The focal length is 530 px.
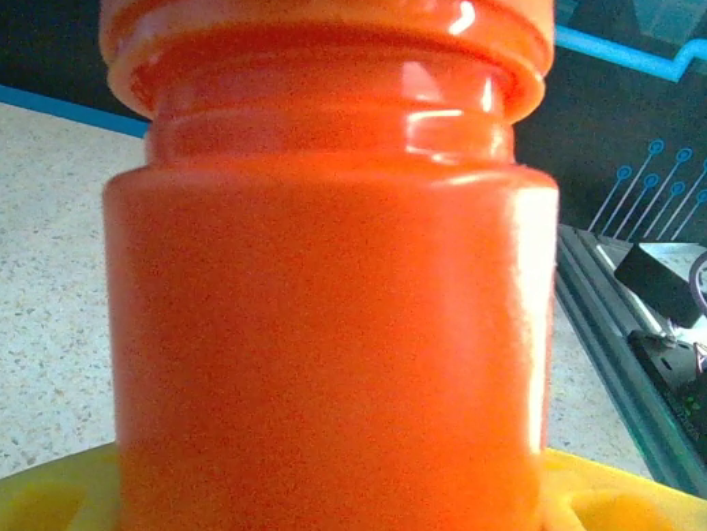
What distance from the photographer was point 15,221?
388 millimetres

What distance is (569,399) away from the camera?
0.409m

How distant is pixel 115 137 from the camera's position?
548 mm

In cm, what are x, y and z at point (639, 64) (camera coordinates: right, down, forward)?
(30.9, -21.7, 59.0)

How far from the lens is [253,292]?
0.048 metres

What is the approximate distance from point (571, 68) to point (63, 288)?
0.547m

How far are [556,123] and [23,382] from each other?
58.4 centimetres

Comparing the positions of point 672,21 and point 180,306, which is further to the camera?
point 672,21

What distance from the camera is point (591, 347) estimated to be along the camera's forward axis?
0.507m

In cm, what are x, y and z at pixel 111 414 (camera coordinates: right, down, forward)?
(-13.2, 8.1, 28.0)

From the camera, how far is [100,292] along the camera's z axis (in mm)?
354

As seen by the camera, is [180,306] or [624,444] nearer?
[180,306]

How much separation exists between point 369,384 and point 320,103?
0.027m

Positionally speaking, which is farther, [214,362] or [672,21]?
[672,21]

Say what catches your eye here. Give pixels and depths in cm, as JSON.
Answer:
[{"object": "orange bottle", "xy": [329, 351], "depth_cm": 4.9}]

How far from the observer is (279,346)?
49 mm

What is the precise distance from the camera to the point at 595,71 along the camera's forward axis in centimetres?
59.3

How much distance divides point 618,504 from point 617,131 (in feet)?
2.131
